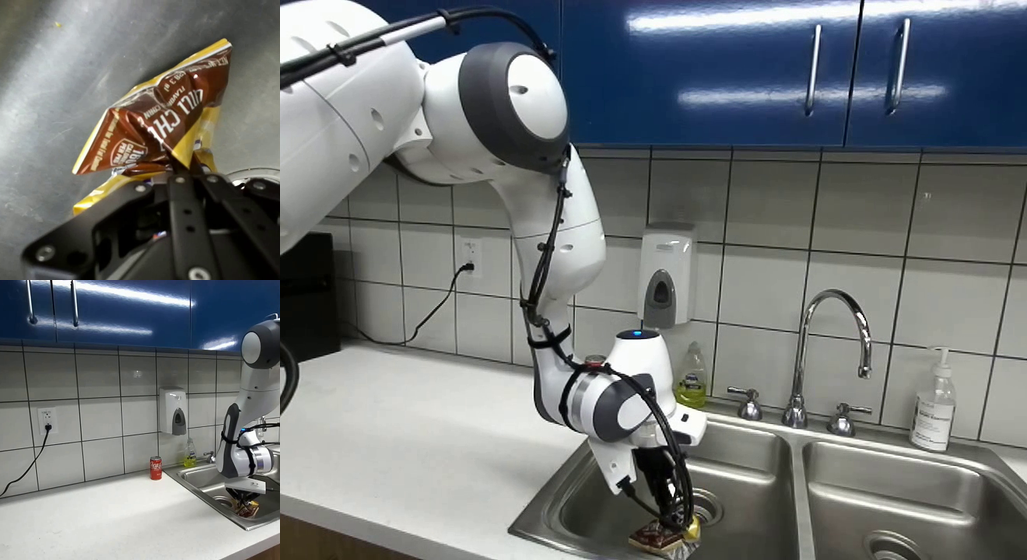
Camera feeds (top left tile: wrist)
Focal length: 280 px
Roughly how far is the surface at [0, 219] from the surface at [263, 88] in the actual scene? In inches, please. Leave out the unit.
10.0

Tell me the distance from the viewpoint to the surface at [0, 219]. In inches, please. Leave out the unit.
10.4

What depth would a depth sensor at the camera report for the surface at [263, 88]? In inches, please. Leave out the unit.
8.2

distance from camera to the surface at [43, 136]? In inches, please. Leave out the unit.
8.8

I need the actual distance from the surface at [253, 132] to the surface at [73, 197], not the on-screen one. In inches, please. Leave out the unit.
6.5

